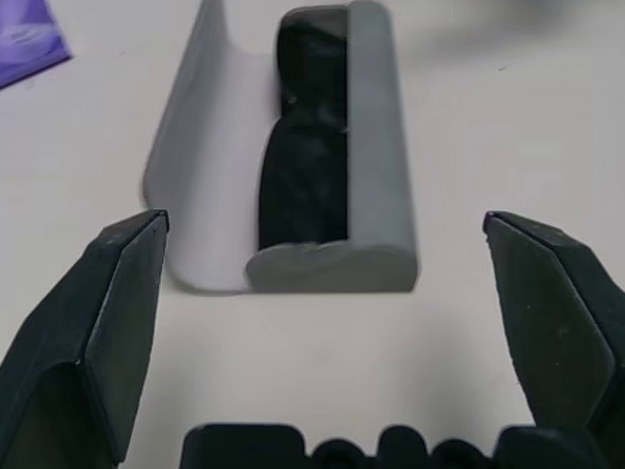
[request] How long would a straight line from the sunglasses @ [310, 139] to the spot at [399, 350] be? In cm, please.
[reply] Around 8.3 centimeters.
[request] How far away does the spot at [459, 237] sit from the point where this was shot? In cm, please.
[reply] Around 20.3 centimeters.
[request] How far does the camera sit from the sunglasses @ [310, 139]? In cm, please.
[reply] Around 20.9 centimeters.
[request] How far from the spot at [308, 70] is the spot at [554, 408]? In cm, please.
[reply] Around 18.0 centimeters.
